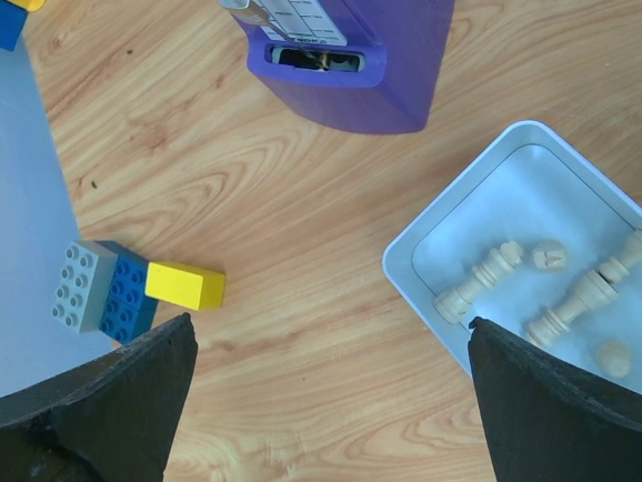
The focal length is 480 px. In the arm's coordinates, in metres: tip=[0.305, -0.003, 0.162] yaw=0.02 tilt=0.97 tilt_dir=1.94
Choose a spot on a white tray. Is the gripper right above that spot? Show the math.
White tray: at (529, 194)
Going straight down, the gripper lands at: (419, 306)
Gap right in the picture ≈ 0.047 m
Gap up in the picture ≈ 0.060 m
Picture right, in the arm's axes = (cos(yaw), sin(yaw)) = (cos(0.02), sin(0.02)) = (1.000, 0.020)
Picture up, in the arm's axes = (-sin(yaw), cos(yaw)) = (-0.020, 1.000)
Move = gap right × picture right + gap up × picture up = 0.047 × (1.000, 0.020) + 0.060 × (-0.020, 1.000) = (0.046, 0.061) m
New position = tip + move = (0.305, -0.003) + (0.046, 0.061) = (0.351, 0.058) m
Length of the move = √(0.046² + 0.061²) = 0.076 m
Lined up (within 0.02 m)? 0.076 ≥ 0.02, so no
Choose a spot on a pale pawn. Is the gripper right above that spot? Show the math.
Pale pawn: at (453, 302)
Going straight down, the gripper lands at: (419, 306)
Gap right in the picture ≈ 0.011 m
Gap up in the picture ≈ 0.001 m
Picture right, in the arm's axes = (cos(yaw), sin(yaw)) = (cos(0.02), sin(0.02)) = (1.000, 0.020)
Picture up, in the arm's axes = (-sin(yaw), cos(yaw)) = (-0.020, 1.000)
Move = gap right × picture right + gap up × picture up = 0.011 × (1.000, 0.020) + 0.001 × (-0.020, 1.000) = (0.011, 0.001) m
New position = tip + move = (0.305, -0.003) + (0.011, 0.001) = (0.316, -0.002) m
Length of the move = √(0.011² + 0.001²) = 0.011 m
Lined up (within 0.02 m)? 0.011 < 0.02, so yes
